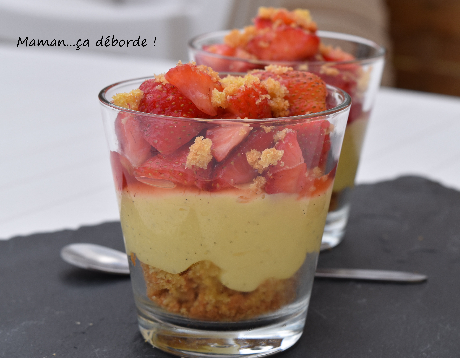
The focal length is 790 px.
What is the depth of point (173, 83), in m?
0.25
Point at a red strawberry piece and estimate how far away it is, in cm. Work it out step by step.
Pixel: (174, 169)
Endpoints: (137, 167), (211, 172)
Apparent span = sqrt((211 - 137)^2 + (172 - 167)^2) = 74 px
Physical span: about 2.2 cm
Depth = focal length * physical span / apparent span = 790 * 2.2 / 74 = 23.5 cm
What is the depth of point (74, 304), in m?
0.30
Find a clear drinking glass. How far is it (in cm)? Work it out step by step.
Pixel: (332, 74)
Endpoints: (227, 30), (348, 214)
Apparent span = sqrt((348 - 227)^2 + (214 - 30)^2) = 220 px
Physical span: about 9.7 cm
Depth = focal length * physical span / apparent span = 790 * 9.7 / 220 = 34.8 cm
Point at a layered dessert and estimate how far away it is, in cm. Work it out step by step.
Pixel: (223, 188)
Endpoints: (217, 321), (228, 76)
Apparent span = sqrt((228 - 217)^2 + (321 - 76)^2) = 245 px
Physical span: about 7.8 cm
Depth = focal length * physical span / apparent span = 790 * 7.8 / 245 = 25.2 cm
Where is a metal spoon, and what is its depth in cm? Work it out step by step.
Pixel: (121, 265)
Endpoints: (60, 254), (425, 279)
Apparent span = sqrt((425 - 60)^2 + (279 - 254)^2) = 366 px
Physical span: about 14.8 cm
Depth = focal length * physical span / apparent span = 790 * 14.8 / 366 = 31.9 cm
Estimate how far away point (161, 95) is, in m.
0.25
